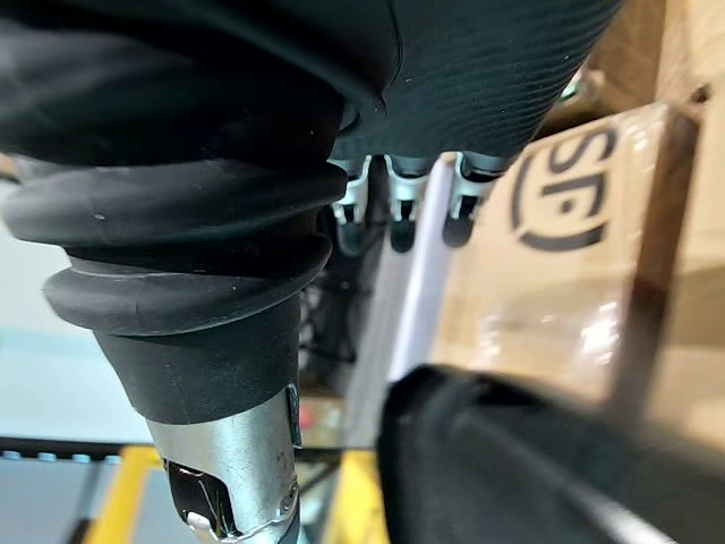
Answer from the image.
Input: Is the cardboard box @ (572, 217) in excess of 40cm from the lens? Return a boolean.
Output: False
Input: Estimate, in the real 3D scene, the distance from the point at (671, 467) to the point at (515, 125). Reply in plain English.
Output: approx 14.9cm
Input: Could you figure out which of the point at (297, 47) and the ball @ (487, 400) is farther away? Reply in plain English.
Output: I don't see a ball.
